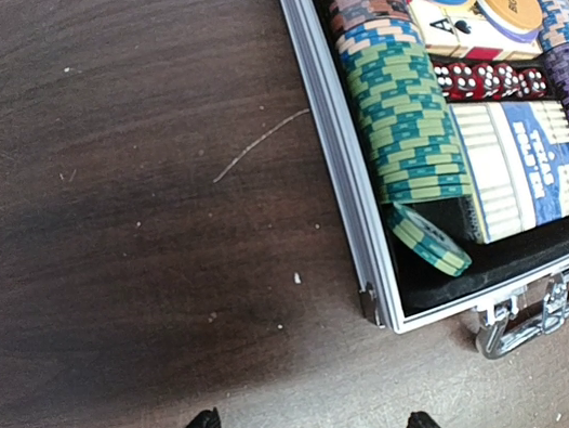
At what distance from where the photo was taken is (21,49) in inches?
5.95

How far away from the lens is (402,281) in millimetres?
127

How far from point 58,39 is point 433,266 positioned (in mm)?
211

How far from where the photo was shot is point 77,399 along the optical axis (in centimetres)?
13.0

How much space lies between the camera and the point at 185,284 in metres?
0.145

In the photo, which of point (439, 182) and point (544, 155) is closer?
point (439, 182)

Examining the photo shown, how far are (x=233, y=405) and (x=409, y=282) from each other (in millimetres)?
90

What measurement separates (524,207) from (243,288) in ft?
0.438

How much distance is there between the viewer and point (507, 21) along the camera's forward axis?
15.4 cm

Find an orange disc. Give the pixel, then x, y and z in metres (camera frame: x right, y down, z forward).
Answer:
(507, 2), at (0.121, -0.121, 0.153)

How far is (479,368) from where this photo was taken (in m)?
0.157

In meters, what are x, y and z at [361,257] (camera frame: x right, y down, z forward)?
(0.031, 0.017, 0.145)

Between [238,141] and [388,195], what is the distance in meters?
0.070

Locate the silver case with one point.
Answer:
(333, 156)

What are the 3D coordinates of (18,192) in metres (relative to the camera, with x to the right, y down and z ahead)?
(-0.125, -0.013, 0.141)

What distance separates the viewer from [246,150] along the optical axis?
15.8cm

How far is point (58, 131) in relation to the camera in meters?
0.148
